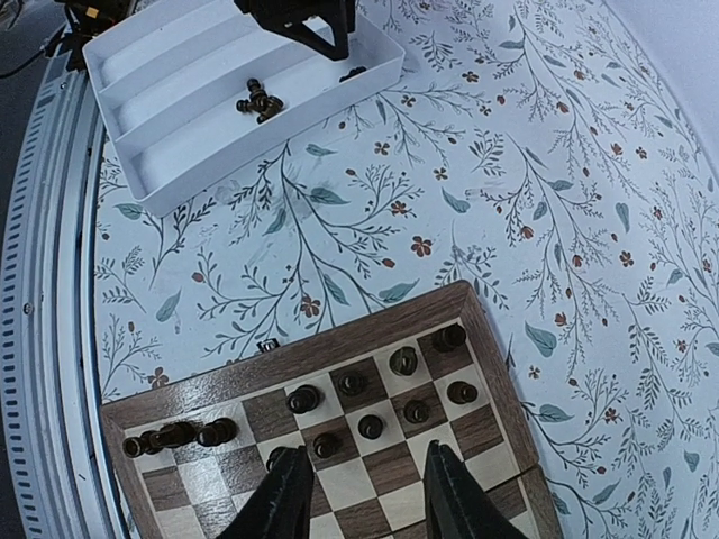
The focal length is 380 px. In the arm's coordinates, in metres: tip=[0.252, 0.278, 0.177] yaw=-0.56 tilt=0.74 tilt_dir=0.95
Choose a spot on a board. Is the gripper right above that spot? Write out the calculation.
Board: at (338, 337)
Where the gripper would land: (354, 416)
Offset right in the picture ≈ -0.009 m
Offset up in the picture ≈ 0.052 m
Picture right, in the arm's axes = (cos(yaw), sin(yaw)) = (cos(-0.56), sin(-0.56)) = (0.847, -0.531)
Picture up, in the arm's axes = (-sin(yaw), cos(yaw)) = (0.531, 0.847)
Move = offset right * picture right + offset up * picture up = -0.009 * (0.847, -0.531) + 0.052 * (0.531, 0.847) = (0.020, 0.049) m
New position = tip + move = (0.252, 0.278) + (0.020, 0.049) = (0.272, 0.327) m
Distance to move = sqrt(0.020^2 + 0.049^2) = 0.053 m
Lined up (within 0.02 m)? 0.053 >= 0.02, so no
